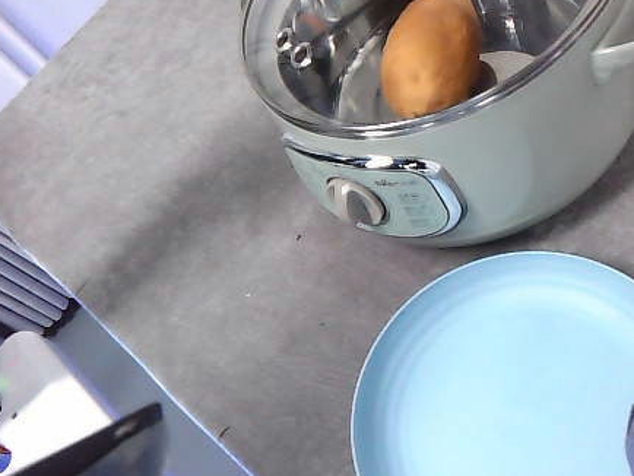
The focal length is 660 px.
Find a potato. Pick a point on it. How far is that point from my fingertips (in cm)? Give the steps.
Where the fingertips would meet: pixel (399, 421), depth ≈ 13.4 cm
Potato: pixel (433, 44), depth ≈ 41.0 cm
Ahead = object depth − fingertip depth = 41.0 − 13.4 = 27.6 cm
Right of the fingertips ≈ 2.0 cm
Down from the fingertips ≈ -18.1 cm
Total distance = √(ahead² + right² + down²) = √(27.6² + 2.0² + (-18.1)²) = 33.1 cm
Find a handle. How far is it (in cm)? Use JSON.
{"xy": [608, 59], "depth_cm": 33.9}
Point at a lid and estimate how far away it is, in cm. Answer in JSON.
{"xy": [319, 18], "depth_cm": 46.3}
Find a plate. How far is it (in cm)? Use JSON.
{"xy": [500, 383], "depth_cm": 39.9}
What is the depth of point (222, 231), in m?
0.55
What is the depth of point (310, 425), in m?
0.44
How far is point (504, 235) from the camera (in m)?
0.43
